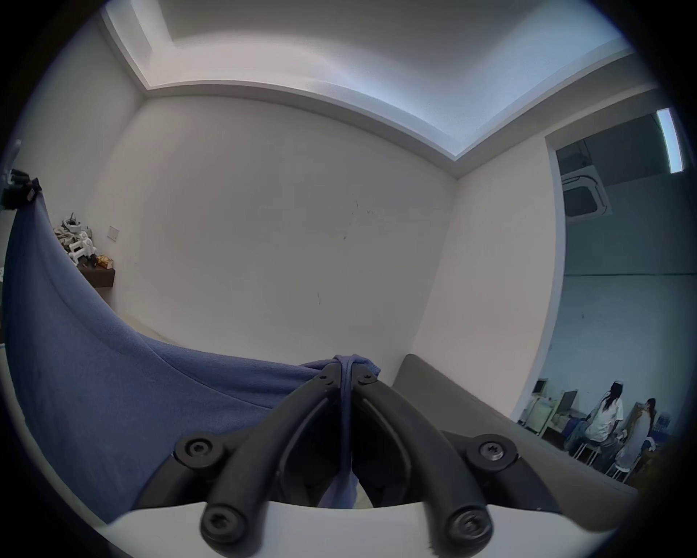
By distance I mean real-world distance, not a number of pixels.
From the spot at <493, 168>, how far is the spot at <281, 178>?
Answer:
about 53.9in
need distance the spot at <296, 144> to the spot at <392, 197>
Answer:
about 29.1in
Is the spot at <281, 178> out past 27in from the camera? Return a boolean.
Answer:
true
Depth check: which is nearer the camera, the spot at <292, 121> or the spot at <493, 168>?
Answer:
the spot at <493, 168>
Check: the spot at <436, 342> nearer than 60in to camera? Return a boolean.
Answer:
true
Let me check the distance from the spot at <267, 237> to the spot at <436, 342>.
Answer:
about 45.5in
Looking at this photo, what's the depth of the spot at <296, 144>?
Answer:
about 45.5in
